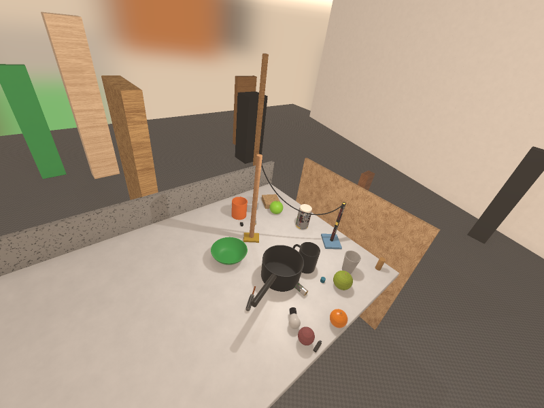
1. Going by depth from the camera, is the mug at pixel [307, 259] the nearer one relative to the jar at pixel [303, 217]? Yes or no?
Yes
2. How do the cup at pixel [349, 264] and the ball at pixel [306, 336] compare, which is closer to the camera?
I'd say the ball.
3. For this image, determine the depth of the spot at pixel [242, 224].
That's 133 cm.
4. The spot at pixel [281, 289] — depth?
Around 103 cm.
